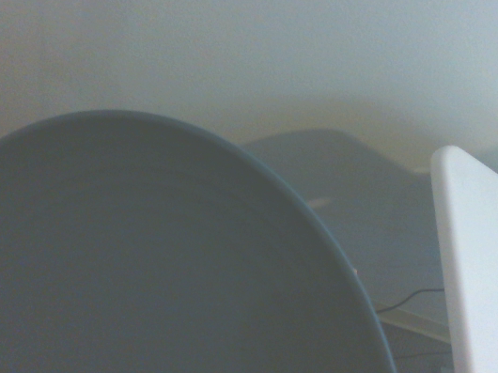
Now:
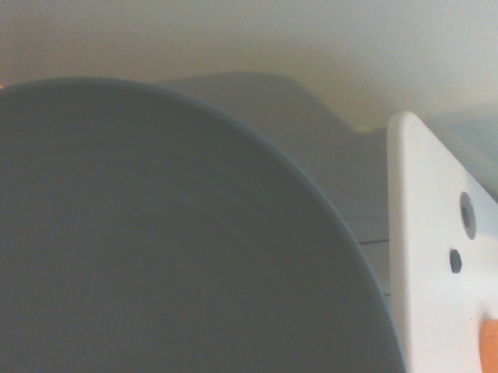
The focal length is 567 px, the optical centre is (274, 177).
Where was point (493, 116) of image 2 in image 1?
out of view
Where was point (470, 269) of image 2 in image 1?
out of view
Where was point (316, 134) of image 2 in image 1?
[375, 181]
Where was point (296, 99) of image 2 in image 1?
[347, 149]
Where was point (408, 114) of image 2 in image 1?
[450, 147]
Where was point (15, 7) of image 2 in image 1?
[90, 103]
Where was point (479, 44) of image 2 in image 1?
out of view
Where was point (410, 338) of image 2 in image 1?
[472, 367]
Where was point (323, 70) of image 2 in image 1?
[366, 119]
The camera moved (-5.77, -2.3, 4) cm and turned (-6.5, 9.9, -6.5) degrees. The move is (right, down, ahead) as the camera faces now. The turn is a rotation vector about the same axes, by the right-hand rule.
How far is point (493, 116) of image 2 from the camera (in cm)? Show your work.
In image 1: out of view, so can't triangulate
Depth ≈ 82.8 cm
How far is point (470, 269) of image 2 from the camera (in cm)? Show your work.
In image 1: out of view, so can't triangulate
Depth ≈ 75.1 cm
